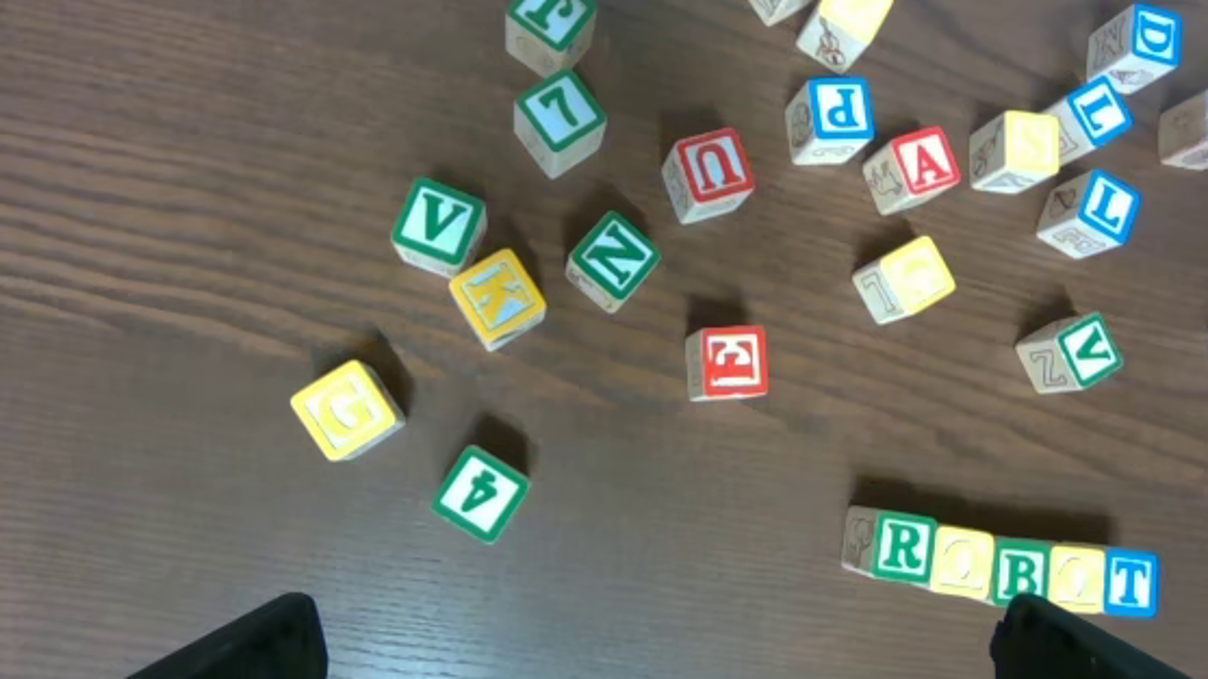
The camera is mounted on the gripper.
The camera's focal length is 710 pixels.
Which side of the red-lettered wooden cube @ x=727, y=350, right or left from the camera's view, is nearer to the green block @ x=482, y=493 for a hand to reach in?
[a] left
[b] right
a
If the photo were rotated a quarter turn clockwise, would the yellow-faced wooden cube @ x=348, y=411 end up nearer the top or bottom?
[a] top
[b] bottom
a
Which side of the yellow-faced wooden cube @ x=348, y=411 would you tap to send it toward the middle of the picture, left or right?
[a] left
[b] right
a
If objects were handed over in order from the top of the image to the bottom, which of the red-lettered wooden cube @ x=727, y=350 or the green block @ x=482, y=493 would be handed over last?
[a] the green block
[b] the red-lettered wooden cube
a
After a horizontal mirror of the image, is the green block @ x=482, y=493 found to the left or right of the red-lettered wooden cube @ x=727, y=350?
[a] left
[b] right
b
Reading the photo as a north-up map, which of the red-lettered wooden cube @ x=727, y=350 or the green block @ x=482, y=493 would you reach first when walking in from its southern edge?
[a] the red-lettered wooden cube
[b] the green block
b
